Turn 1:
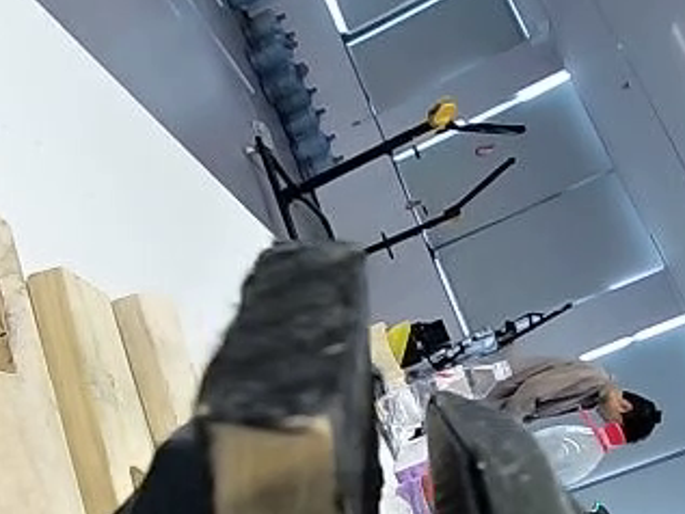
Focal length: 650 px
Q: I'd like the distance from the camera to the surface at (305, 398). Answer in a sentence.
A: The camera is separated from the surface at (305, 398) by 5.8 cm.
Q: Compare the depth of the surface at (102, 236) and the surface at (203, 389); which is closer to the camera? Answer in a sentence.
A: Of the surface at (102, 236) and the surface at (203, 389), the lower depth value goes to the surface at (203, 389).
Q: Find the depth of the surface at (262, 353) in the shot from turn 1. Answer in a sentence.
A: Seen from the camera, the surface at (262, 353) in the shot from turn 1 lies at a depth of 6.5 cm.
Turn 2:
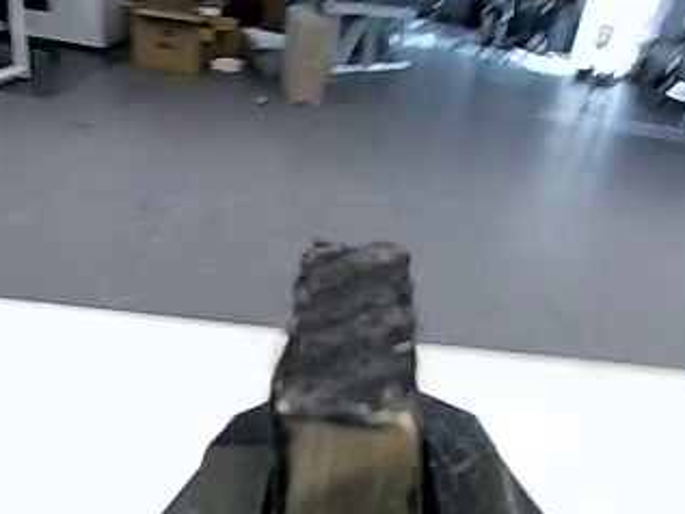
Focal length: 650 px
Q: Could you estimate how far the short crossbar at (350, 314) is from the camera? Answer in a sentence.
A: The short crossbar at (350, 314) lies at roughly 7.1 cm from the camera.
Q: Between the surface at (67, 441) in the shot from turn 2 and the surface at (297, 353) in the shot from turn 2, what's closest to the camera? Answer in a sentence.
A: Comparing how far the surface at (67, 441) in the shot from turn 2 and the surface at (297, 353) in the shot from turn 2 are from the camera, the nearer is the surface at (297, 353) in the shot from turn 2.
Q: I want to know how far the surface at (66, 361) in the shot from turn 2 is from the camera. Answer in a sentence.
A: The depth of the surface at (66, 361) in the shot from turn 2 is 37.7 cm.
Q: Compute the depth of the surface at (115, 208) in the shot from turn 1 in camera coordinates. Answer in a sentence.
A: The depth of the surface at (115, 208) in the shot from turn 1 is 44.0 cm.
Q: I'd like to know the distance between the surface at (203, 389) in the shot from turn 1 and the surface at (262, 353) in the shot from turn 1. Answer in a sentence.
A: As the crow flies, the surface at (203, 389) in the shot from turn 1 to the surface at (262, 353) in the shot from turn 1 is 0.7 cm.
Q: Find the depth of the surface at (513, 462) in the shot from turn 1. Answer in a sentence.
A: The surface at (513, 462) in the shot from turn 1 is at a depth of 6.7 cm.
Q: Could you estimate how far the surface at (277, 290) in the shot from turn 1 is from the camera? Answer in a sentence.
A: The distance from the camera to the surface at (277, 290) in the shot from turn 1 is 7.9 cm.
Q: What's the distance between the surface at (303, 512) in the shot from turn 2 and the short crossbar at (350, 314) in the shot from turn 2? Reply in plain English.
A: Straight-line distance, the surface at (303, 512) in the shot from turn 2 to the short crossbar at (350, 314) in the shot from turn 2: 2.2 cm.
